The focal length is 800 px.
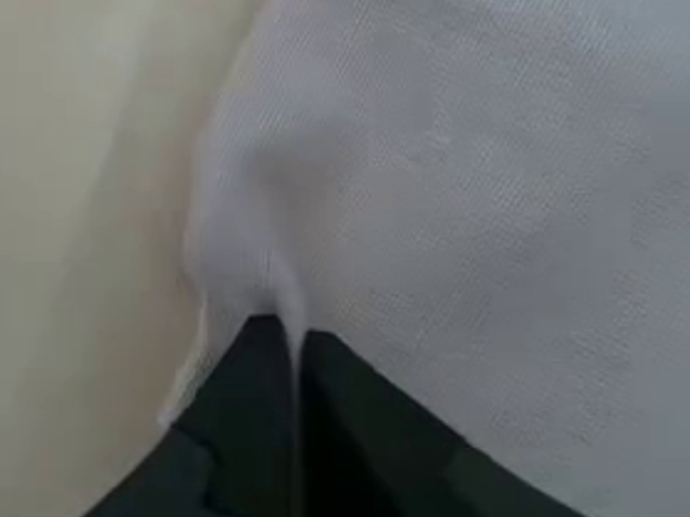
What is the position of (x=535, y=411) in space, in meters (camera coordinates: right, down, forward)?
(0.025, 0.021, 0.116)

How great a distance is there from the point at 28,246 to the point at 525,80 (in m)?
0.074

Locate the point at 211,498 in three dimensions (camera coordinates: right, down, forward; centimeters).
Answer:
(-1.0, 1.8, 6.2)

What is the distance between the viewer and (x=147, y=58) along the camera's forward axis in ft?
0.366

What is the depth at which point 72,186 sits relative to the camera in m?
0.110

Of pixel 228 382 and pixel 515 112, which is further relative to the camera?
pixel 515 112

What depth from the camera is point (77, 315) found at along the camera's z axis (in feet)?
0.357

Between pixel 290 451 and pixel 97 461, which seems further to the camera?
pixel 97 461

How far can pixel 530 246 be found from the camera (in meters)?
0.116

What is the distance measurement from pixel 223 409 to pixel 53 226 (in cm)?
4.7

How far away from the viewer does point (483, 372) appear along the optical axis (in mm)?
116

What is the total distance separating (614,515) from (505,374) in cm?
2.3

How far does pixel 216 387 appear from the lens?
0.084 metres

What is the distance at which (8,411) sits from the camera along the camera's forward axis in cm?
10.7

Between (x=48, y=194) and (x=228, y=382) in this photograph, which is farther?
(x=48, y=194)

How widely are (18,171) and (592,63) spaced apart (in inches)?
3.25

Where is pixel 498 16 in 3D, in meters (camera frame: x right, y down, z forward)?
(0.021, -0.034, 0.116)

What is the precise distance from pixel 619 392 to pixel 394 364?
0.101 feet

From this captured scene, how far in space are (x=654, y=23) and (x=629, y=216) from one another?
27 millimetres

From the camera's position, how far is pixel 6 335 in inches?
4.25

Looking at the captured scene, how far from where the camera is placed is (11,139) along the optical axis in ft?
0.359
